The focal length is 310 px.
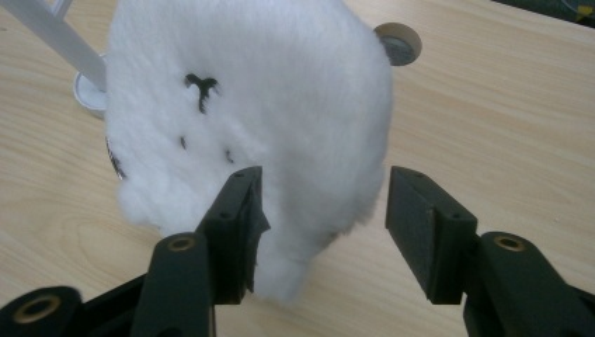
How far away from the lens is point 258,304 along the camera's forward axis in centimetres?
22.1

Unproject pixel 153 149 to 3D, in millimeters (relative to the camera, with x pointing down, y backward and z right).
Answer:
(-8, -131, -62)

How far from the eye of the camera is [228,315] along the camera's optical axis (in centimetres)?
21.9

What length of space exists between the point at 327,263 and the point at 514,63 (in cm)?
24.7

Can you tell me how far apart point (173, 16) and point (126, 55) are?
36mm

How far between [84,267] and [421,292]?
25.3 cm

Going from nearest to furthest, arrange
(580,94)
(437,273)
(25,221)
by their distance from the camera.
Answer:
(437,273) → (25,221) → (580,94)

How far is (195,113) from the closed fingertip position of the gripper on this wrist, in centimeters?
5.1

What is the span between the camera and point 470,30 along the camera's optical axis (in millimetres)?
288

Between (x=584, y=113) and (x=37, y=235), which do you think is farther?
(x=584, y=113)

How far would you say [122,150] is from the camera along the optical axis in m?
0.144

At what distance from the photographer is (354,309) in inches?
8.64

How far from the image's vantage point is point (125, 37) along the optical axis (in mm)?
111

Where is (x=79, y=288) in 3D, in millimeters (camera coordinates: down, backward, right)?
(90, -226, -162)

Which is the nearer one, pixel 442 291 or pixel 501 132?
pixel 442 291

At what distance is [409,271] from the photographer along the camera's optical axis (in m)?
0.226

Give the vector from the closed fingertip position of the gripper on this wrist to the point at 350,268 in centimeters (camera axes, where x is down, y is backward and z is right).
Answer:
(6.9, -11.5, 3.1)

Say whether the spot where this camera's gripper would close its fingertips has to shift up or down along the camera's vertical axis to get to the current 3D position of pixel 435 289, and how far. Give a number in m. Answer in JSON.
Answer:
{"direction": "down", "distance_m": 0.023}

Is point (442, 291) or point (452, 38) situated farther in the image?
point (452, 38)

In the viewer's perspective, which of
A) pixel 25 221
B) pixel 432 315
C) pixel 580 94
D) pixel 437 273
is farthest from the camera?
pixel 580 94

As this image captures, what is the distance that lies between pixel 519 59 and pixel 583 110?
0.221 feet

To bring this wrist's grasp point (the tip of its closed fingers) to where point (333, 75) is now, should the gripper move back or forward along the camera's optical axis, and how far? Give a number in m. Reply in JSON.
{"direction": "back", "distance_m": 0.040}

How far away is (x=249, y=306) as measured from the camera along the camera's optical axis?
0.221 m

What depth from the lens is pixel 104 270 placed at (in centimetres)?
22.9

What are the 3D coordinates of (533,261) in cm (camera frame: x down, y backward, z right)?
(1.9, -6.1, 4.8)

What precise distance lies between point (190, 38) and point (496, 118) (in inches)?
10.48

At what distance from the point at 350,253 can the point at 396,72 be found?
0.166 m
